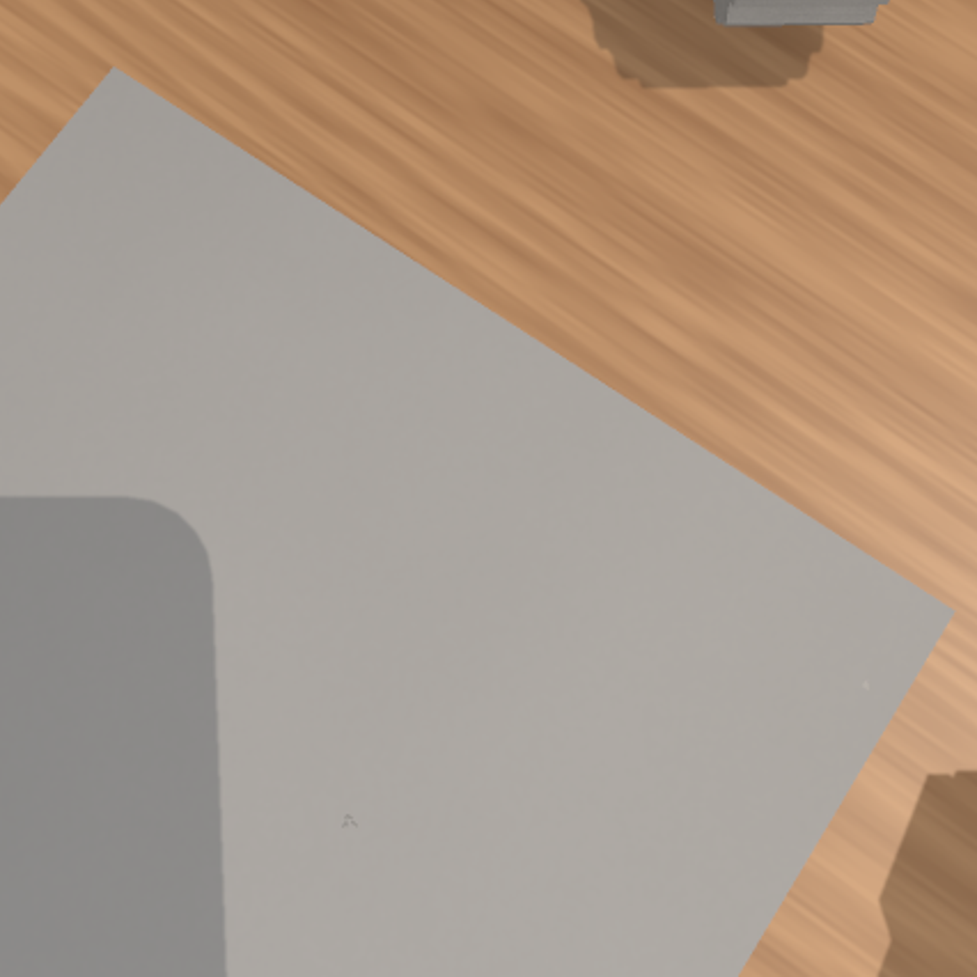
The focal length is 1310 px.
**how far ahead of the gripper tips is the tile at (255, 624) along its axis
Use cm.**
Roughly 2.5 cm

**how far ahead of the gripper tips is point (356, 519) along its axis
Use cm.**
Roughly 3.1 cm

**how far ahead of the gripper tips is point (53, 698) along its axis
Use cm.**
Roughly 2.1 cm

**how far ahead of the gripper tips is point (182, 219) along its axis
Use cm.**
Roughly 4.7 cm

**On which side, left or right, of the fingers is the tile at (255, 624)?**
Left

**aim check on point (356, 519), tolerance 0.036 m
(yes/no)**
Yes

